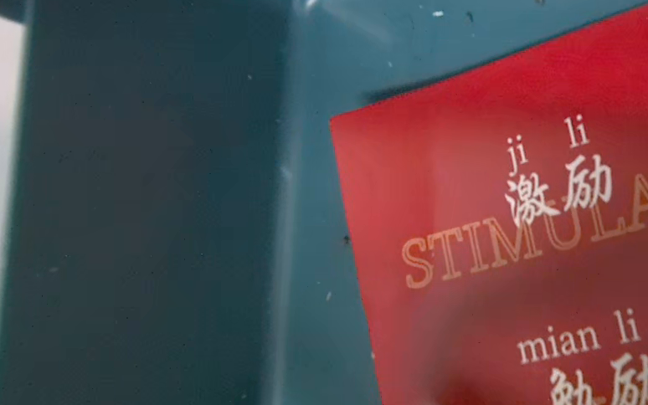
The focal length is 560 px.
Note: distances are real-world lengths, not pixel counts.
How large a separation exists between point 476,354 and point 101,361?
7.3 centimetres

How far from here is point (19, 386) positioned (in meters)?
0.12

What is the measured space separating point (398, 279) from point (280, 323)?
0.123 ft

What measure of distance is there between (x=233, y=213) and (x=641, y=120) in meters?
0.10

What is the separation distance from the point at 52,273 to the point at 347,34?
7.9cm

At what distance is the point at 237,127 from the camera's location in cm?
14.8

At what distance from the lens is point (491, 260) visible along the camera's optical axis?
4.70 inches

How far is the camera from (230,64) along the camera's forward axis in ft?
0.48

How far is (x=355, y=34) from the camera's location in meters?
0.15

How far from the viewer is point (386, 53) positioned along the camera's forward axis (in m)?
0.14

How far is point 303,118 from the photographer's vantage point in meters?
0.16

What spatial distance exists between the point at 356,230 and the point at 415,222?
1.6cm

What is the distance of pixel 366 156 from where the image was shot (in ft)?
0.46

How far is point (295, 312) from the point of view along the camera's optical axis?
15.4 centimetres

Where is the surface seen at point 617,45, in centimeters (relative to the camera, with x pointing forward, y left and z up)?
(10.4, -6.1, 3.0)

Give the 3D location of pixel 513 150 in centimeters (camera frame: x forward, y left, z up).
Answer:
(11.7, -4.2, 1.0)

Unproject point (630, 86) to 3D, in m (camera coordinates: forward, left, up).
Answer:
(0.102, -0.062, 0.022)

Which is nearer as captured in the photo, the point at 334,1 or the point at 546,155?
the point at 546,155

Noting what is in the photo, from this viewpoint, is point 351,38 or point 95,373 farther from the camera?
point 351,38
